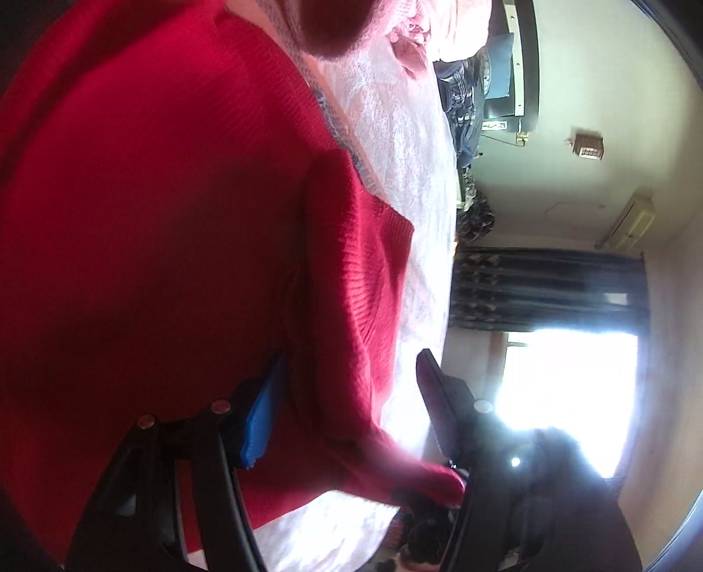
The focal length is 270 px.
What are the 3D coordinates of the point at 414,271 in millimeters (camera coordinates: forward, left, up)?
(449, -104, 31)

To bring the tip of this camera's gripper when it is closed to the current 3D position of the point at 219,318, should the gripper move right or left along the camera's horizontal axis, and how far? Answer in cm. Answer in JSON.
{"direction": "left", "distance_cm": 5.5}

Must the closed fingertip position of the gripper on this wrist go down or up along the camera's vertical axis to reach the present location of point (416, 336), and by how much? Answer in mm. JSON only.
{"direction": "down", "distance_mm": 54}

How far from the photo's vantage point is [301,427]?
0.125 metres

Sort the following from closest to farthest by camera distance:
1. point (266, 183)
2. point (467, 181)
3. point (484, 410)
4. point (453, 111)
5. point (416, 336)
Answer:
point (484, 410) → point (266, 183) → point (416, 336) → point (453, 111) → point (467, 181)

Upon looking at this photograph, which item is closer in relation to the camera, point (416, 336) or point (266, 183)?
point (266, 183)

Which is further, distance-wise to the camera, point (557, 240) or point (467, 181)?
point (557, 240)

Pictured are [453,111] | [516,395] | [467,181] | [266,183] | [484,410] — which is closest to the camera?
[484,410]

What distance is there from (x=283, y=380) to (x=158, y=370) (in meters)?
0.055

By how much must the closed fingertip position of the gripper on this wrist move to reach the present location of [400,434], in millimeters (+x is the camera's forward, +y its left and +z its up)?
(337, -94, -245)

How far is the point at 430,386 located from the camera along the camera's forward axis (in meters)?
0.097

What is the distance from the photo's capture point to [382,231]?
0.213 m

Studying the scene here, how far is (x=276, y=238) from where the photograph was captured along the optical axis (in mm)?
126

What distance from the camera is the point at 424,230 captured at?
1.676 feet

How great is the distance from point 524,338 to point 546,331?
25.0cm

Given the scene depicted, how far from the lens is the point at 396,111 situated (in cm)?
32.8

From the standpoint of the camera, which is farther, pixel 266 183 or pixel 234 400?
pixel 266 183

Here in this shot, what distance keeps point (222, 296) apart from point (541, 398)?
287.7cm

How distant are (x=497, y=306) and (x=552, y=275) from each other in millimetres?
713

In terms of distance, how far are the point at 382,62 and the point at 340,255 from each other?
1.097 feet

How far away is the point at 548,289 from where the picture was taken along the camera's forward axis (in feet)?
7.165

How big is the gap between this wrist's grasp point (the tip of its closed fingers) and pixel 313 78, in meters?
0.194

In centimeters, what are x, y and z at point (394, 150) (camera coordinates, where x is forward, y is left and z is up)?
(32.4, -5.6, 18.5)

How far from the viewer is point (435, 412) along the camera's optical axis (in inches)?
3.52

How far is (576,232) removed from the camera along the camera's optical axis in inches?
81.88

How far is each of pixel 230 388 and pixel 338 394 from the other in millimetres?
49

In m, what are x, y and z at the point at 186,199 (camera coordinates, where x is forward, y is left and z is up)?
(0.082, 0.061, 0.033)
